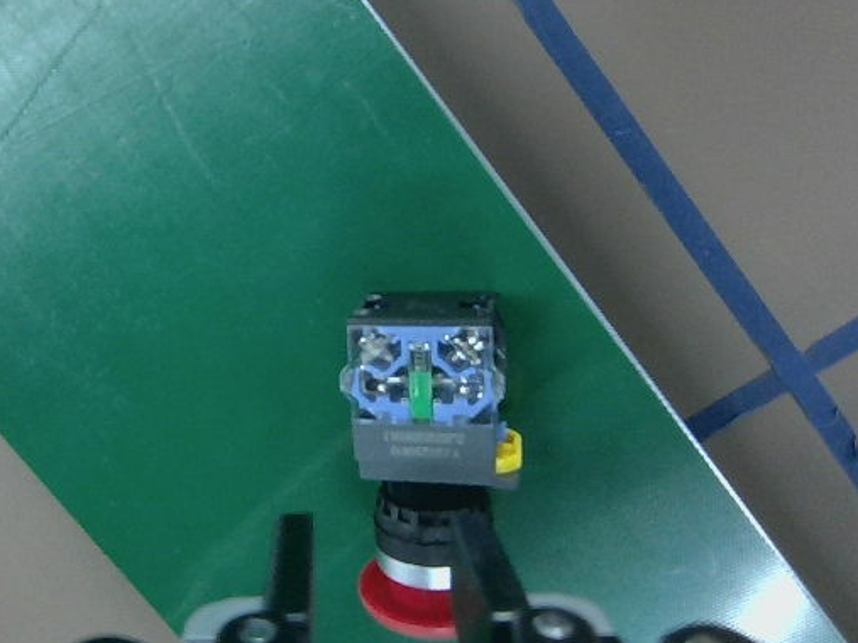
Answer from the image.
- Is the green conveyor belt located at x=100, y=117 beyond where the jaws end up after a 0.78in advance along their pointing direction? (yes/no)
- yes
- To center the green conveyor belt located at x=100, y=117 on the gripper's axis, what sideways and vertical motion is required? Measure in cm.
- 6.8cm left, 9.4cm up
